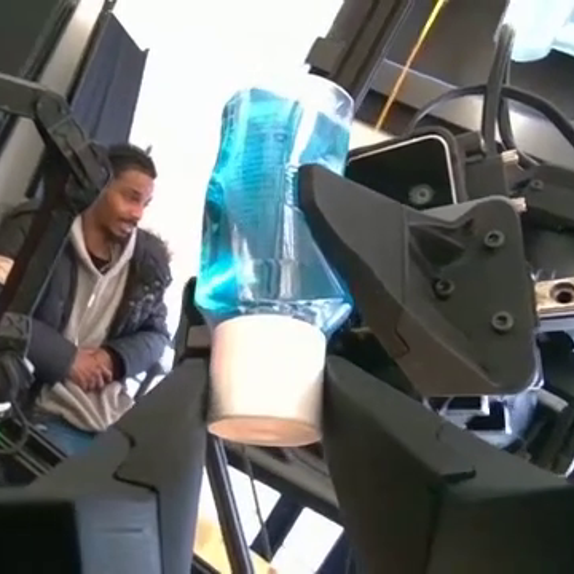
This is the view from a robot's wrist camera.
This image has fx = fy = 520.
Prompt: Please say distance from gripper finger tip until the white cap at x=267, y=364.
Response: roughly 1.9 cm

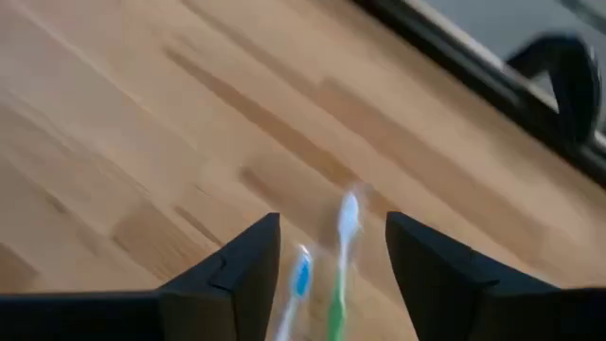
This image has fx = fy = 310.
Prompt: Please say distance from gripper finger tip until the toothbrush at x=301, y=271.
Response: roughly 12.8 cm

